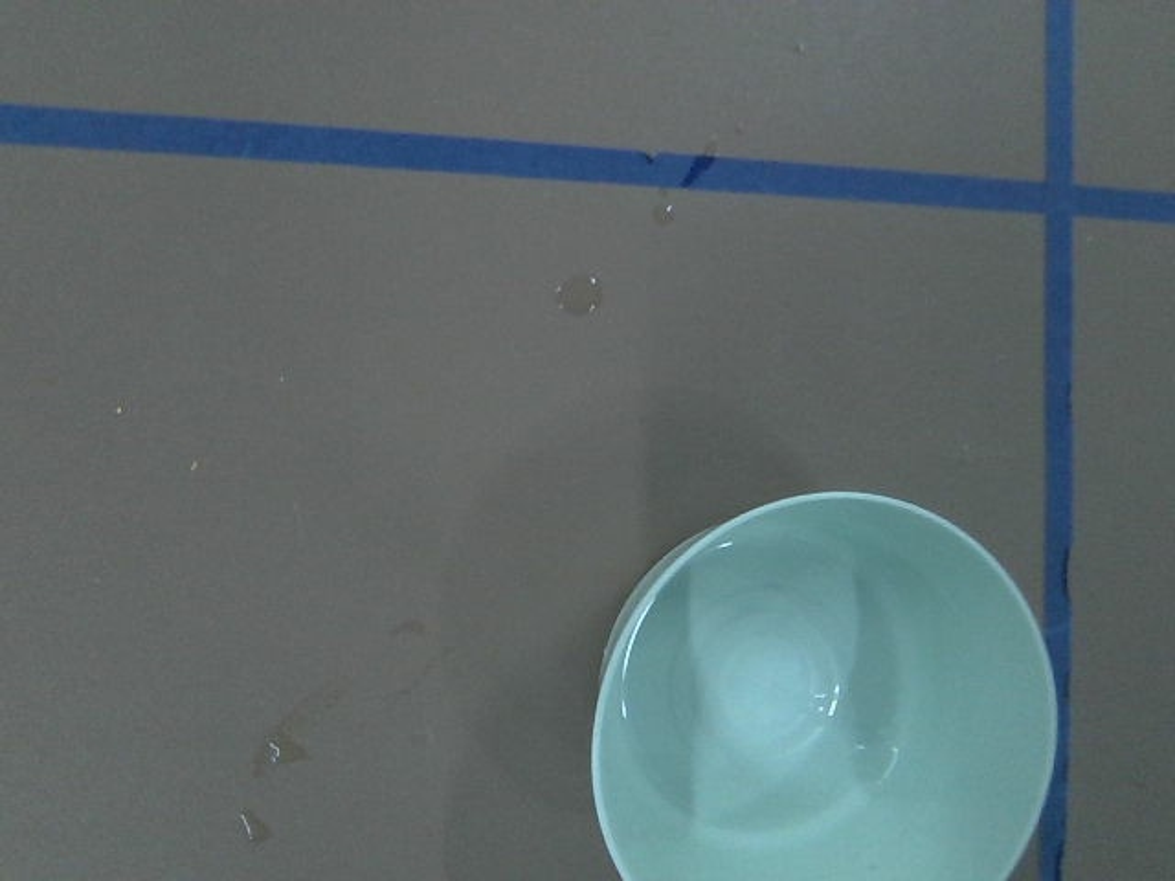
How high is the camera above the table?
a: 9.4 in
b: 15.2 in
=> a
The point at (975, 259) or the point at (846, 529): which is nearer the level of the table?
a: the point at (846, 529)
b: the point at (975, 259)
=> b
